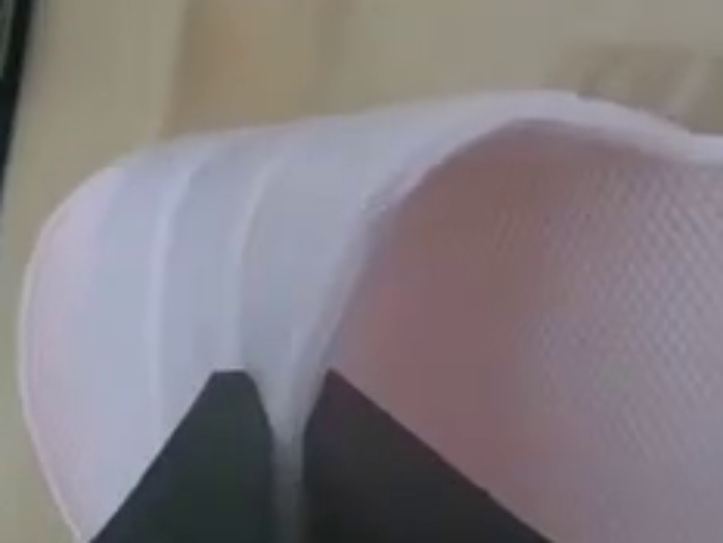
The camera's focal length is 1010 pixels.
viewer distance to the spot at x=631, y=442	16.3cm
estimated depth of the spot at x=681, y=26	20.3cm
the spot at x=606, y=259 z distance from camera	15.6cm
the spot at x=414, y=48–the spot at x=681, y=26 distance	5.4cm
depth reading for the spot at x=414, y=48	22.7cm
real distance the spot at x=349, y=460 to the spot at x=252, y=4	18.3cm
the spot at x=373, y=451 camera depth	8.7cm
